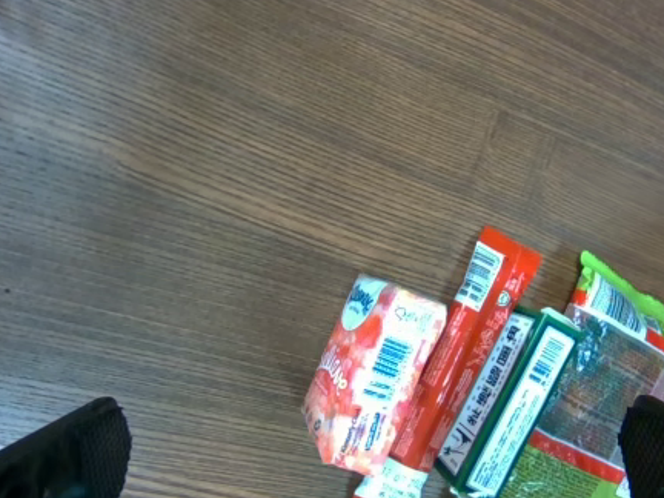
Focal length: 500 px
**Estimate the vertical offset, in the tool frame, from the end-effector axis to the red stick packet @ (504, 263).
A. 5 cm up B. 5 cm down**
B.

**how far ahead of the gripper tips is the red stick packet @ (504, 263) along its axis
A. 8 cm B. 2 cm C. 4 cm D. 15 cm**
D.

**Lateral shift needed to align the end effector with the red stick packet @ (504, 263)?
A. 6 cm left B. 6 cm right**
B.

